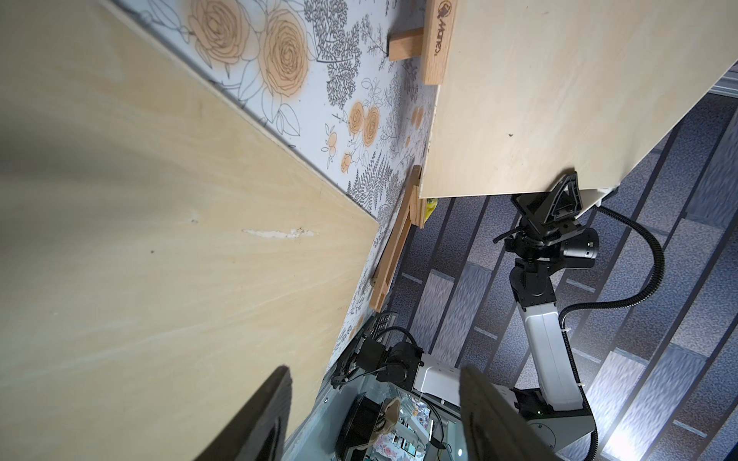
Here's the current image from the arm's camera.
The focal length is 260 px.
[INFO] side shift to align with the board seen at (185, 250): left: 85 mm
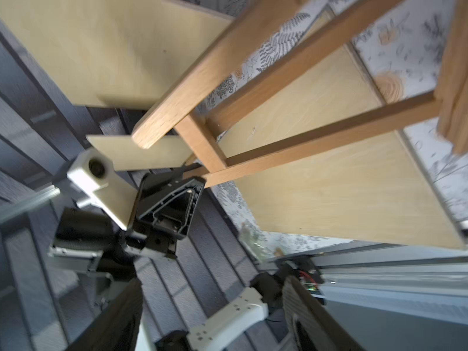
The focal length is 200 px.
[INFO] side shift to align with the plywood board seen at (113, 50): left: 168 mm
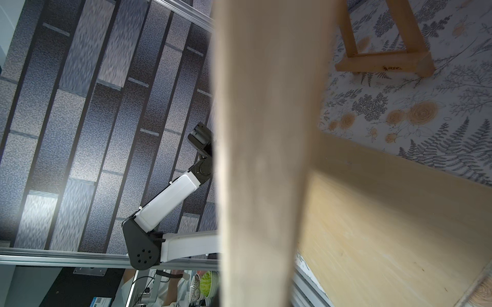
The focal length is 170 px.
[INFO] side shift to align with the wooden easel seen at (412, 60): right: 271 mm
